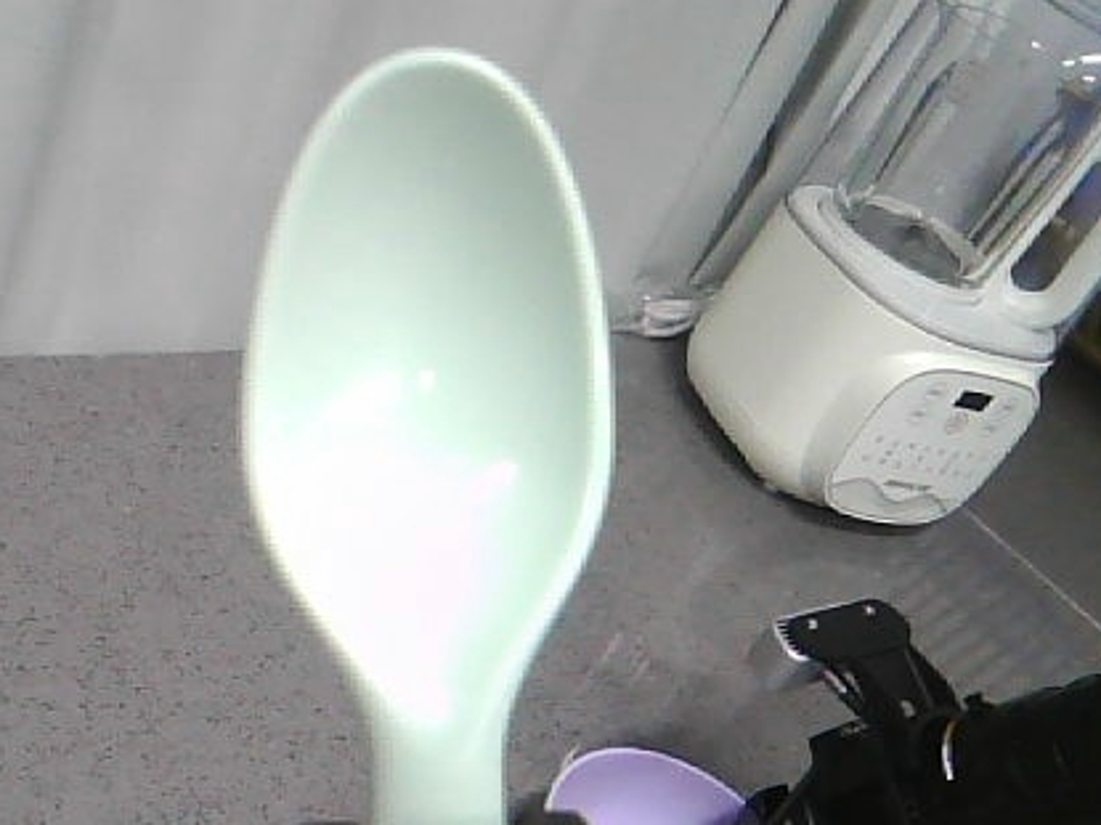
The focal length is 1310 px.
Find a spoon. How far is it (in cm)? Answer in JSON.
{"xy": [425, 396], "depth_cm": 14.6}
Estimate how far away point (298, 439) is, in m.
0.142
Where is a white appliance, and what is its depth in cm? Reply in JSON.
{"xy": [874, 343], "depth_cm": 87.4}
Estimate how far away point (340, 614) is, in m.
0.130
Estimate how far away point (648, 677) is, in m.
0.754
